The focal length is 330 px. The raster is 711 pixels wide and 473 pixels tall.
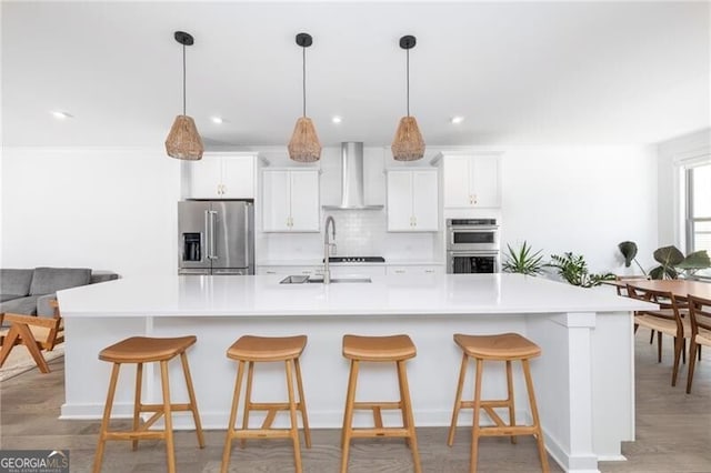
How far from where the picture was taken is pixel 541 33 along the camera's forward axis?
7.18 feet

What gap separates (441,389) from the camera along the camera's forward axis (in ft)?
6.78

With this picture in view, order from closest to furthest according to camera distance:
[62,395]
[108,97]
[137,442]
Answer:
[137,442]
[62,395]
[108,97]

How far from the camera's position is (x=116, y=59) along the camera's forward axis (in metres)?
2.46

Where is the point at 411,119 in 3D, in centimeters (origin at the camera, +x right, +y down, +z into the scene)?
(38, -80, 225)

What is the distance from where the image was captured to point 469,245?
4297 millimetres

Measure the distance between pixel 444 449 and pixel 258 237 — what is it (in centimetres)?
339

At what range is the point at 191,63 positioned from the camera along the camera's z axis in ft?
8.30

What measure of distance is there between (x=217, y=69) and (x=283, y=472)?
111 inches

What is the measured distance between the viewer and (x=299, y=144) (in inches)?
84.1

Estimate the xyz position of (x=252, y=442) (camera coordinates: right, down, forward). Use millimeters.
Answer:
(-604, 1211, 1932)

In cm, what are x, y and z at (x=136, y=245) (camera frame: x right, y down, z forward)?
(-329, 14, 492)

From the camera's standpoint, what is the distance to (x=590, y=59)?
2529 mm

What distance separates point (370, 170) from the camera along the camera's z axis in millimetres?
4992

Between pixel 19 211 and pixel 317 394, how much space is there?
225 inches

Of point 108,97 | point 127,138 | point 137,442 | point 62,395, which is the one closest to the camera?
point 137,442

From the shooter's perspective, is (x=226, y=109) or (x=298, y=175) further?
(x=298, y=175)

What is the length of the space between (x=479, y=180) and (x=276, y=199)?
280 cm

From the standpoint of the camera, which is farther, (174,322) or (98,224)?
(98,224)

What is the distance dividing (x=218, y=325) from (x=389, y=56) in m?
2.22

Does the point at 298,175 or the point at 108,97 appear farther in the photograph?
the point at 298,175

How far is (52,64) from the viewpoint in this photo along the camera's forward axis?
2564mm

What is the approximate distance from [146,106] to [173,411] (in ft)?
9.77
